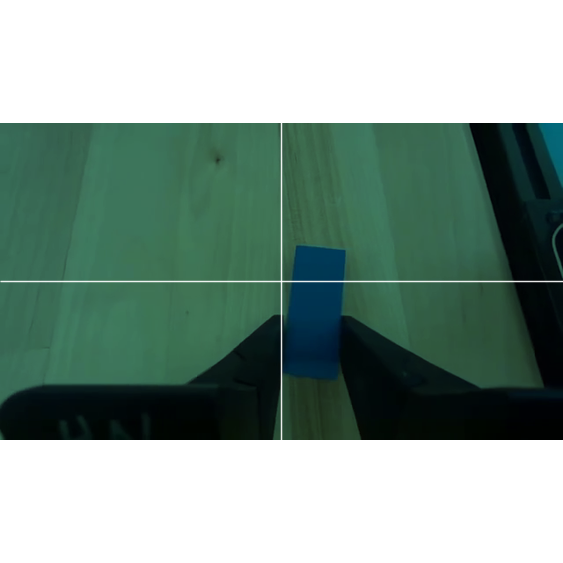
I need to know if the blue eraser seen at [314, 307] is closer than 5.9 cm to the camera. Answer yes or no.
no

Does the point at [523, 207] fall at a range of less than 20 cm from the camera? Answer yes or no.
yes

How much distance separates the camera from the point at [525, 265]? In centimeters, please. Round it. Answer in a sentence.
The camera depth at the point at [525, 265] is 12 cm.

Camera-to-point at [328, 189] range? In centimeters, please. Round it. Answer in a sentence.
Looking through the camera, the point at [328, 189] is about 13 cm away.

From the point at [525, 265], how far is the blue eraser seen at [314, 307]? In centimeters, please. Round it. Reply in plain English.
Straight-line distance, the point at [525, 265] to the blue eraser seen at [314, 307]: 9 cm.

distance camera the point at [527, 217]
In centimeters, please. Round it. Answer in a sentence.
The camera depth at the point at [527, 217] is 12 cm.

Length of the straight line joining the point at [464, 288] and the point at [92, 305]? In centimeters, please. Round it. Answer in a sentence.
The actual distance between the point at [464, 288] and the point at [92, 305] is close to 16 cm.

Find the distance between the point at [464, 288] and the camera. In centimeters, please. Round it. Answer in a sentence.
The point at [464, 288] lies at roughly 12 cm from the camera.

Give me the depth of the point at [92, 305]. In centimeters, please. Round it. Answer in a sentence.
From the lens, the point at [92, 305] is about 12 cm away.

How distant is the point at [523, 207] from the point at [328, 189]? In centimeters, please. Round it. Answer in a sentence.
The straight-line distance between the point at [328, 189] and the point at [523, 207] is 8 cm.

